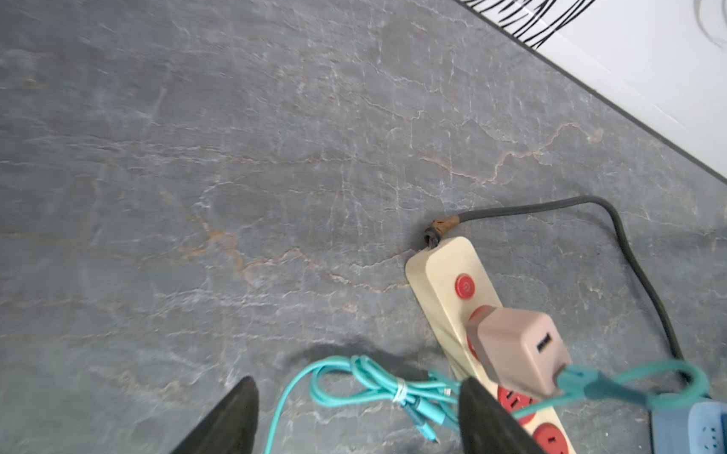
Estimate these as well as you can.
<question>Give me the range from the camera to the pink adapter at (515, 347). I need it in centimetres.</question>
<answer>The depth is 15 centimetres.</answer>
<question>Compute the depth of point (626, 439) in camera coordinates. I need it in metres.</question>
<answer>0.27 metres from the camera.</answer>
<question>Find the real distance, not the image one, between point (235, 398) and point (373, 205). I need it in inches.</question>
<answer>Approximately 6 inches.</answer>
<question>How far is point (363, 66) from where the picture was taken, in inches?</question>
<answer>Estimated at 9 inches.</answer>
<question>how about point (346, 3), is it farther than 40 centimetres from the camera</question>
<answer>No.</answer>
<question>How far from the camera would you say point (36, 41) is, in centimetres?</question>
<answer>Looks like 16 centimetres.</answer>
